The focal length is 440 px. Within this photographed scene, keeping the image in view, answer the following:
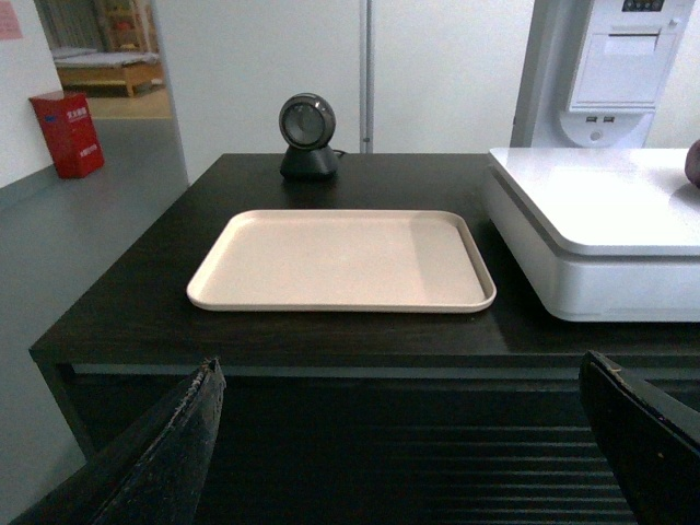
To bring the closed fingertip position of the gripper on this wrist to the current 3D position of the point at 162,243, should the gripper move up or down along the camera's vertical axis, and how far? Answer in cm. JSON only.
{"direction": "up", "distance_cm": 5.8}

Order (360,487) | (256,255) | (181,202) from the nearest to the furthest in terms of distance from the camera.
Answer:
(360,487) < (256,255) < (181,202)

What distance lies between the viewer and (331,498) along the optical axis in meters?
0.440

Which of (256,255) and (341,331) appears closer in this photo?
(341,331)

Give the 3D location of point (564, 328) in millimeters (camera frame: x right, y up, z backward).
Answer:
(181, -51, -391)

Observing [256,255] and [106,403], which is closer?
[106,403]

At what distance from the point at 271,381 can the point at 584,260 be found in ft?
0.913

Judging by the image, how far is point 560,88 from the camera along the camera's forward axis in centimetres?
60.3

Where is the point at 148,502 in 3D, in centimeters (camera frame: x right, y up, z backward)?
(-3.5, -3.8, -7.1)

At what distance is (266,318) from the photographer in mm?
411

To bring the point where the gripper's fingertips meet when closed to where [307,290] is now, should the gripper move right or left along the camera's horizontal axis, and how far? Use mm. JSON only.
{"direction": "left", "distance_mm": 63}

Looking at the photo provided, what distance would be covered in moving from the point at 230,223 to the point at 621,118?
56.1 cm

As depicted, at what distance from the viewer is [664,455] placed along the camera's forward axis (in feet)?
0.248

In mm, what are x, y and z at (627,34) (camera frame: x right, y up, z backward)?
(332, 297, -548)

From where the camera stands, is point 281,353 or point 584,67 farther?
point 584,67

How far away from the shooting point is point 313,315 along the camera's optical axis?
414 millimetres

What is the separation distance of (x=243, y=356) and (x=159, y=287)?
5.87 inches

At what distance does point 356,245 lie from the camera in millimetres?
528

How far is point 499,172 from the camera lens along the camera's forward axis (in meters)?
0.517

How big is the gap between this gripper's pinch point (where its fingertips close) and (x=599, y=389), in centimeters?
4.2

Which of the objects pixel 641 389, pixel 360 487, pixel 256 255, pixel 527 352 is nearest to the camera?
pixel 641 389

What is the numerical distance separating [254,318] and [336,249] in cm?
14.6

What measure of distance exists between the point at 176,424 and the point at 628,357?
383mm

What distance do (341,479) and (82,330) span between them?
0.913 feet

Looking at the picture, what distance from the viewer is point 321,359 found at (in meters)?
0.370

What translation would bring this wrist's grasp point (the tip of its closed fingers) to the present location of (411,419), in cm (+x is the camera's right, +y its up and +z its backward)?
(3.6, -11.0, -29.4)

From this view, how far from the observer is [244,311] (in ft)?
1.379
